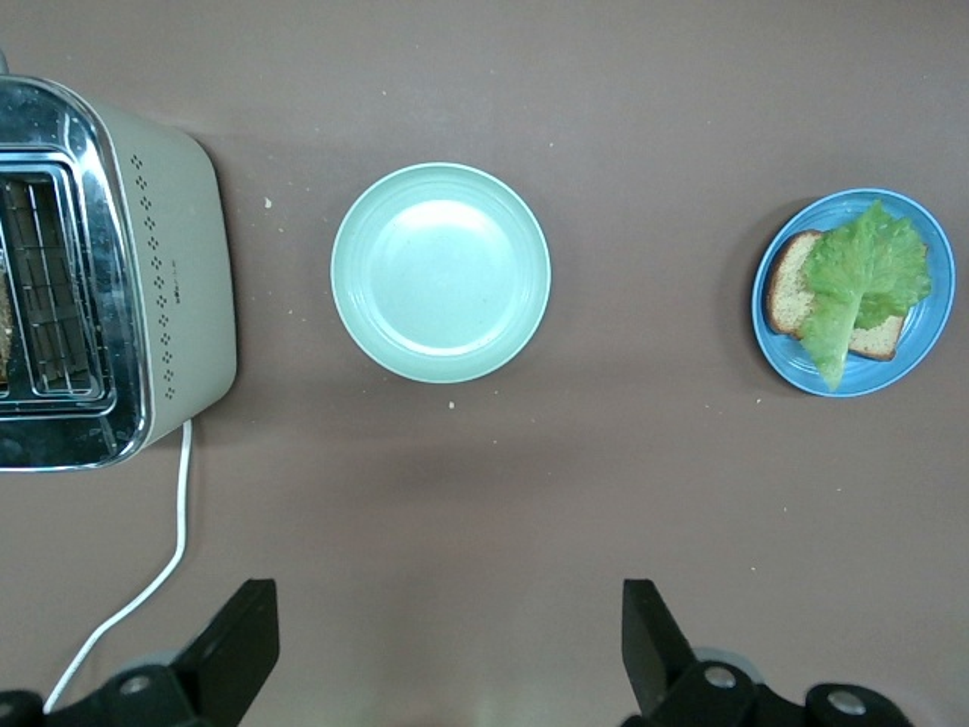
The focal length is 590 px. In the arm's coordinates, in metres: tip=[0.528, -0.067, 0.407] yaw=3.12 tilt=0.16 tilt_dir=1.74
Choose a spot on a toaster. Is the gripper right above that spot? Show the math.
Toaster: at (118, 318)
Where the gripper would land: (464, 332)
Error right in the picture ≈ -0.218 m
Error up in the picture ≈ 0.046 m
Picture right, in the arm's axes = (cos(yaw), sin(yaw)) = (cos(3.12), sin(3.12)) = (-1.000, 0.022)
Picture up, in the arm's axes = (-sin(yaw), cos(yaw)) = (-0.022, -1.000)
Move = error right × picture right + error up × picture up = -0.218 × (-1.000, 0.022) + 0.046 × (-0.022, -1.000) = (0.217, -0.051) m
Goal = tip + move = (0.528, -0.067) + (0.217, -0.051) = (0.745, -0.118) m
Distance to move = √(0.217² + (-0.051)²) = 0.223 m
Lined up (within 0.02 m)? 0.223 ≥ 0.02, so no
